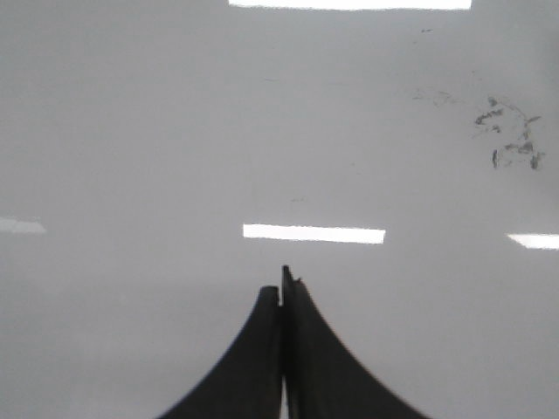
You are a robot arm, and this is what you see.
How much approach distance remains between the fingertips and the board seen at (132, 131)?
24.0 cm

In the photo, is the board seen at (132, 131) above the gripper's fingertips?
yes

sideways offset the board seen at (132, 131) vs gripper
11.6 cm left

